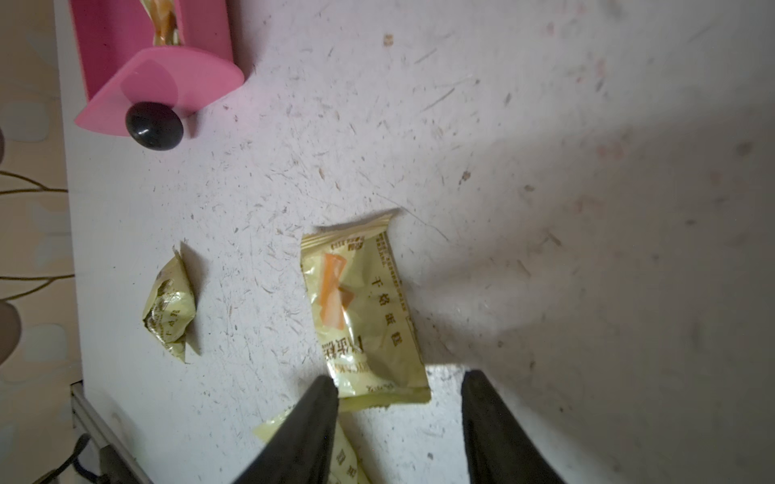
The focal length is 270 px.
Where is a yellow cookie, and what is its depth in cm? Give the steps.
Pixel: (360, 309)
Opposite edges: (313, 324), (407, 306)
Apparent size = √((407 - 313)² + (324 - 306)²) = 96 px
Real size ≈ 4.3 cm
Distance from the camera = focal length · real size / apparent size = 270 · 4.3 / 96 = 12.1 cm
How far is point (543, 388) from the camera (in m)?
0.096
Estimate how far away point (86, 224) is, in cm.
35.8
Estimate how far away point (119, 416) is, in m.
0.335
